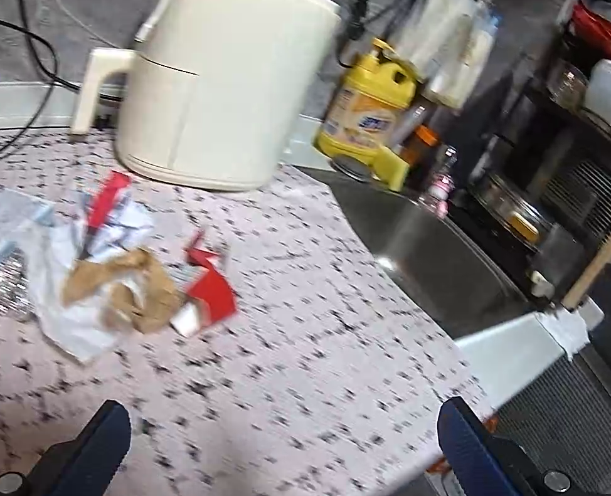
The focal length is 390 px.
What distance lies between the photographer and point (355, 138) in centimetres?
71.4

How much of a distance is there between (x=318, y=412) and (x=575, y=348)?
597 millimetres

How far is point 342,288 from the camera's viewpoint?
0.392 metres

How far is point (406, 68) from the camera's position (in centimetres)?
67.3

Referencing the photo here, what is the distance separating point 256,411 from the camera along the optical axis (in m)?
0.239

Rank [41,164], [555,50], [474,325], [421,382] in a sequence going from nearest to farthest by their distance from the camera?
[421,382]
[41,164]
[474,325]
[555,50]

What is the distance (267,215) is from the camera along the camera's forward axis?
17.28 inches

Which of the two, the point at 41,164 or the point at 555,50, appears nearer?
the point at 41,164

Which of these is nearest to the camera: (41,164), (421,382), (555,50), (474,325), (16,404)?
(16,404)

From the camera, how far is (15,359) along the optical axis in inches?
7.33

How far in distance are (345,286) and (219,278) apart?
0.150 m

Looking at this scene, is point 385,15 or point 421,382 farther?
point 385,15

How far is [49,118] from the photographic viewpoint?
0.454 metres

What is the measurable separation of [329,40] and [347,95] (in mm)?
284

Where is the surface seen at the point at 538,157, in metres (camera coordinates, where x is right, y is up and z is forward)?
(0.577, 0.239, 0.816)

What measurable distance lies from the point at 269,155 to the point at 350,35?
351mm

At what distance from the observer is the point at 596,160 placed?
2.313 ft

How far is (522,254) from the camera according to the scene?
2.109ft

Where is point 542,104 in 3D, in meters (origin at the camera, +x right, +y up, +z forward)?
(0.472, 0.299, 0.626)

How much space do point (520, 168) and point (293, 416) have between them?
0.857 metres

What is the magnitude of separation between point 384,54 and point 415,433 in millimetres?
635

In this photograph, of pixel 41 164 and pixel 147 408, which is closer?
pixel 147 408

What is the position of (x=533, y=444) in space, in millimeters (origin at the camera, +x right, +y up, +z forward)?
(595, -475, 764)
